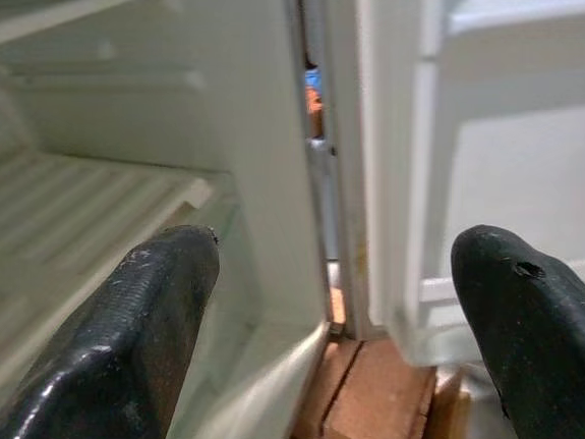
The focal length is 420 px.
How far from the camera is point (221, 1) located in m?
0.313

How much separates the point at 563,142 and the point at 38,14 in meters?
0.402

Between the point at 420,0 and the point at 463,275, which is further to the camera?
the point at 420,0

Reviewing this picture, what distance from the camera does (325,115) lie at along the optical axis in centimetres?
34.7

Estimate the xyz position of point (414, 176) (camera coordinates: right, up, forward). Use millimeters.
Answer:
(84, 29, 276)

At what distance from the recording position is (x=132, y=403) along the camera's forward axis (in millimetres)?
62

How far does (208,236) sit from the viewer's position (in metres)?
0.100

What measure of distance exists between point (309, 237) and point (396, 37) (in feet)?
0.800

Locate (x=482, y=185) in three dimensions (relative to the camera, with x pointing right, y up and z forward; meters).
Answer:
(0.183, 0.032, 0.384)

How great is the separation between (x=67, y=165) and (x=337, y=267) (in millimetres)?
309

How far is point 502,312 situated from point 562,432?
0.88 inches

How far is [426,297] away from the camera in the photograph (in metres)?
0.359

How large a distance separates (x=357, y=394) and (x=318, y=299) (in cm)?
13.6

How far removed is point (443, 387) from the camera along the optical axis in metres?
0.670

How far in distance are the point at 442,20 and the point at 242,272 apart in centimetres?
35.3

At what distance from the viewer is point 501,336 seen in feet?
0.258

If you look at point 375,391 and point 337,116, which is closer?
point 337,116

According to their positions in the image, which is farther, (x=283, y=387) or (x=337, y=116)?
(x=283, y=387)

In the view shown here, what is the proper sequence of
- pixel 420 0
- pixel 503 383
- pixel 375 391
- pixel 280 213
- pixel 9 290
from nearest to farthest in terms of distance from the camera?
pixel 503 383 < pixel 420 0 < pixel 9 290 < pixel 280 213 < pixel 375 391

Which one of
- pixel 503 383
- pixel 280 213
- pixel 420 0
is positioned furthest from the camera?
pixel 280 213

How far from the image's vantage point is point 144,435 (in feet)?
0.218

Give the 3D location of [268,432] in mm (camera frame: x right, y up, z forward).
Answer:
(-26, -230, 435)

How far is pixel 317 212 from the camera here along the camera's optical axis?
16.63 inches
